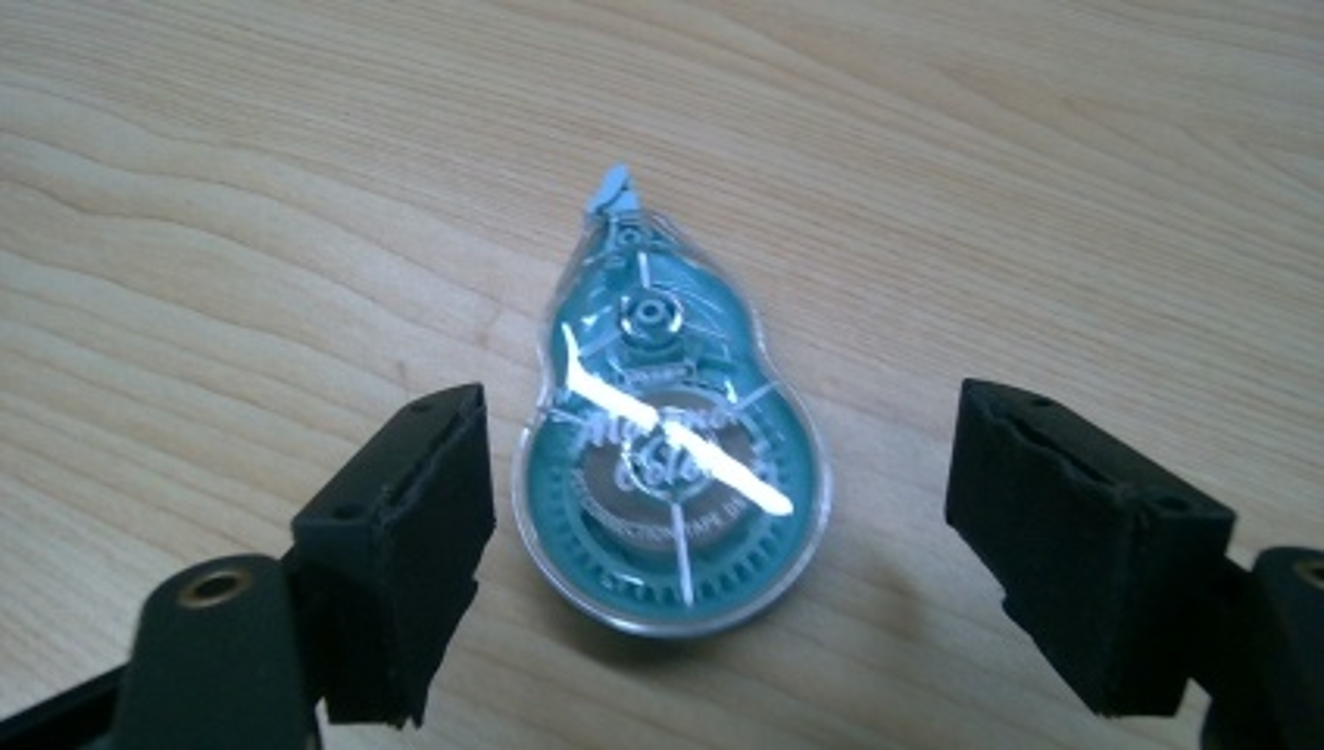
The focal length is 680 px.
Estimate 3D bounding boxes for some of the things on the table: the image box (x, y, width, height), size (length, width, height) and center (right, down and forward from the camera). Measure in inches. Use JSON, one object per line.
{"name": "teal correction tape dispenser", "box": [512, 166, 319, 472], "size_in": [3.4, 2.0, 0.7], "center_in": [-0.2, 0.1, 4.9]}

